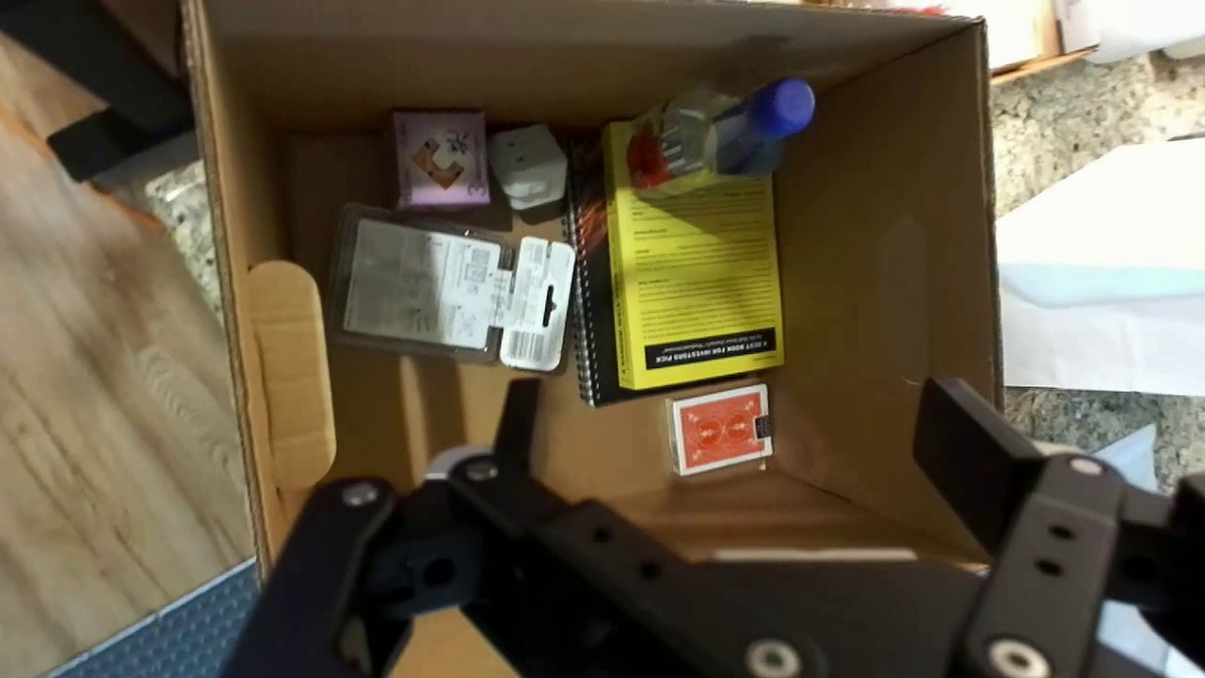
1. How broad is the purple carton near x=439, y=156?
5.9 cm, roughly.
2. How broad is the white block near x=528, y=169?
5.5 cm, roughly.
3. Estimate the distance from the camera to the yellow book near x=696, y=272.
Depth: 56.2 cm.
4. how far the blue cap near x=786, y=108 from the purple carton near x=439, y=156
~23.1 cm
